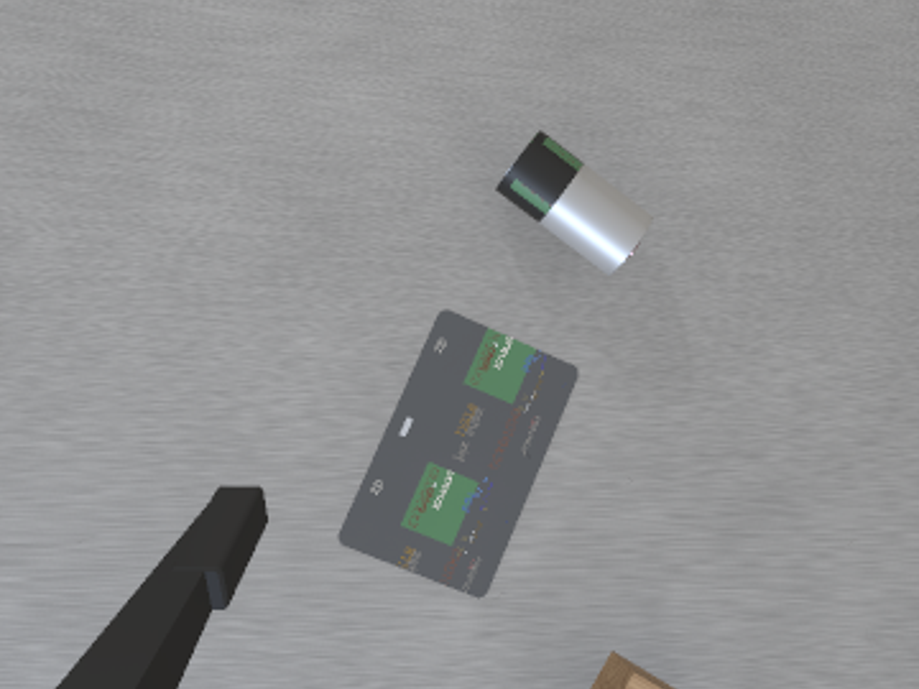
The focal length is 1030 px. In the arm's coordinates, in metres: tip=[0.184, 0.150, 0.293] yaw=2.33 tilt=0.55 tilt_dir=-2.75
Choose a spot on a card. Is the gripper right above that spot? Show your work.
Card: pixel (460, 455)
Spot straight below the gripper: (470, 446)
Offset right in the picture ≈ -0.004 m
Offset up in the picture ≈ -0.003 m
Picture right, in the arm's axes = (cos(yaw), sin(yaw)) = (cos(2.33), sin(2.33)) = (-0.688, 0.725)
Picture up, in the arm's axes = (-sin(yaw), cos(yaw)) = (-0.725, -0.688)
Move = offset right * picture right + offset up * picture up = -0.004 * (-0.688, 0.725) + (-0.003) * (-0.725, -0.688) = (0.005, -0.001) m
Target = tip + move = (0.184, 0.150) + (0.005, -0.001) = (0.189, 0.149) m
Length of the move = sqrt(0.005^2 + (-0.001)^2) = 0.005 m
Lined up (within 0.02 m)? 0.005 < 0.02, so yes
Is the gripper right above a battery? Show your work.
Battery: pixel (575, 202)
Spot straight below the gripper: (470, 446)
Offset right in the picture ≈ 0.032 m
Offset up in the picture ≈ 0.081 m
Picture right, in the arm's axes = (cos(yaw), sin(yaw)) = (cos(2.33), sin(2.33)) = (-0.688, 0.725)
Picture up, in the arm's axes = (-sin(yaw), cos(yaw)) = (-0.725, -0.688)
Move = offset right * picture right + offset up * picture up = 0.032 * (-0.688, 0.725) + 0.081 * (-0.725, -0.688) = (-0.081, -0.033) m
Target = tip + move = (0.184, 0.150) + (-0.081, -0.033) = (0.103, 0.117) m
Length of the move = sqrt((-0.081)^2 + (-0.033)^2) = 0.087 m
Lined up (within 0.02 m)? 0.087 >= 0.02, so no
